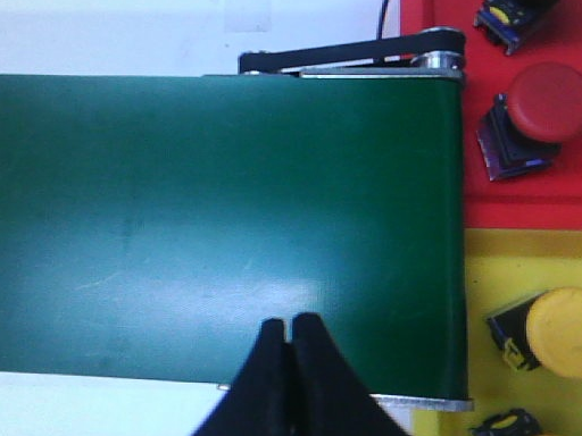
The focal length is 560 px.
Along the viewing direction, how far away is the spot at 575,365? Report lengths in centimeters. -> approximately 23.6 centimeters
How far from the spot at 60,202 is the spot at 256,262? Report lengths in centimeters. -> approximately 10.2 centimeters
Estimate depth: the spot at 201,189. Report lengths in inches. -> approximately 10.7 inches
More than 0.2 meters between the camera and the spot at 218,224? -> yes
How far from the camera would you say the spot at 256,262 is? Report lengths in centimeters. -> approximately 26.5 centimeters
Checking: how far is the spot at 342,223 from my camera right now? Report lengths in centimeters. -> approximately 26.4 centimeters
